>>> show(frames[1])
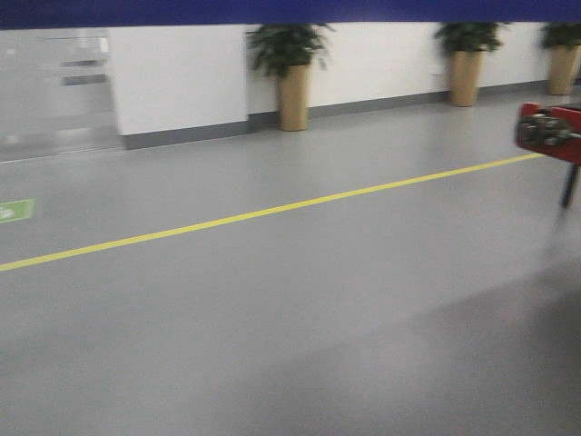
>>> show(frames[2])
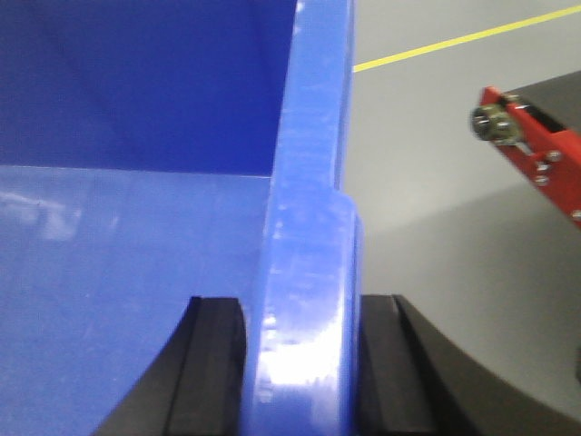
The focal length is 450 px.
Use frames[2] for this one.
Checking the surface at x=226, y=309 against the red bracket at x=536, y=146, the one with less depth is the surface at x=226, y=309.
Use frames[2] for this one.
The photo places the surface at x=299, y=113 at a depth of 14 centimeters.
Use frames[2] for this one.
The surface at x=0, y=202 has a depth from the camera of 26 centimeters.
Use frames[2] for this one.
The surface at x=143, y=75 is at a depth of 25 centimeters.
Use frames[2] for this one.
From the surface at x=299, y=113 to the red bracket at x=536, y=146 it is 68 centimeters.
